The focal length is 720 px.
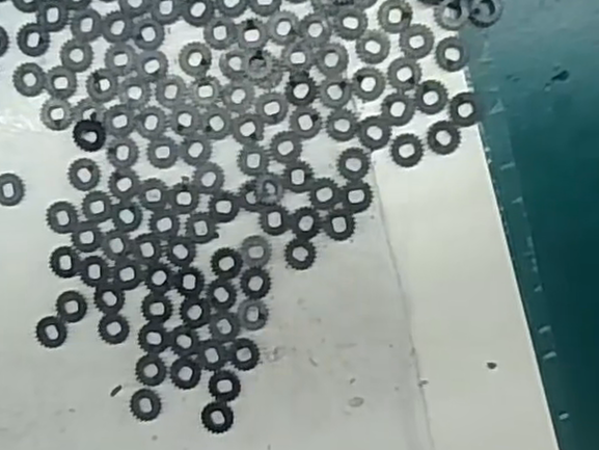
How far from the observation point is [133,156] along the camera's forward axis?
0.747ft

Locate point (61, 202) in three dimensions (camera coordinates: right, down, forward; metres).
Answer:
(-0.078, -0.007, 0.228)

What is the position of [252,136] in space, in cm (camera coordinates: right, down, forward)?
(-1.5, -2.8, 23.0)

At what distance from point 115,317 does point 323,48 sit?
11.0 cm

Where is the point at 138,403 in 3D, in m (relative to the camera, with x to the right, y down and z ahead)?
(-0.053, 0.059, 0.232)

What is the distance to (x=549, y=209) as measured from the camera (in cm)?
23.9

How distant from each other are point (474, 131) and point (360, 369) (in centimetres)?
8.4

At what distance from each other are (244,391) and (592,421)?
11.4 cm

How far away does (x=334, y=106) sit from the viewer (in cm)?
23.1

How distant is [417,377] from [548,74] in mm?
105

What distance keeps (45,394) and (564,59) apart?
0.20 meters

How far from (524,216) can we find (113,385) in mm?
144

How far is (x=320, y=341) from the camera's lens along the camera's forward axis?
0.773 feet

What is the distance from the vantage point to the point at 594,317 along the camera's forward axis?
24.4 centimetres

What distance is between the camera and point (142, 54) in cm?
22.5

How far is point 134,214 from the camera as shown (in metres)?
0.23

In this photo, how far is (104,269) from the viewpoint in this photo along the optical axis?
9.05 inches

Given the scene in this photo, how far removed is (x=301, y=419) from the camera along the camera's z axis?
9.35 inches
